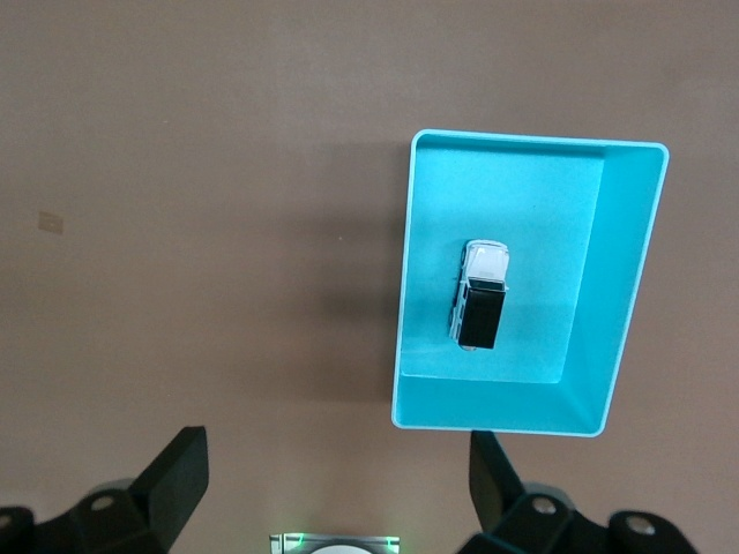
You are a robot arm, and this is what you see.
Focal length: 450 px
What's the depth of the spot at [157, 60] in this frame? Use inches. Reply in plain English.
The spot at [157, 60] has a depth from the camera of 19.1 in.
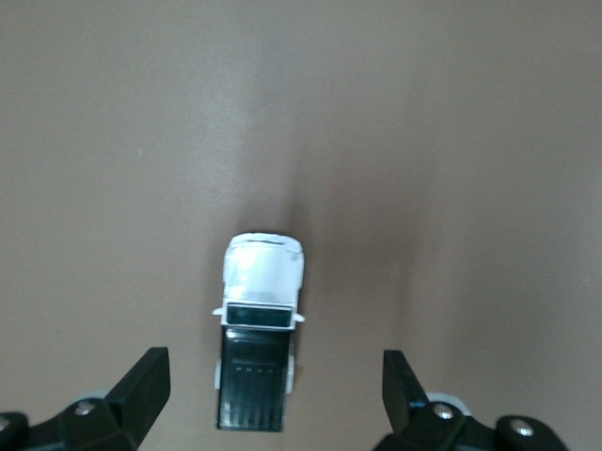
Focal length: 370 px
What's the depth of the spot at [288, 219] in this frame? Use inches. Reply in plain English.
The spot at [288, 219] has a depth from the camera of 10.1 in.
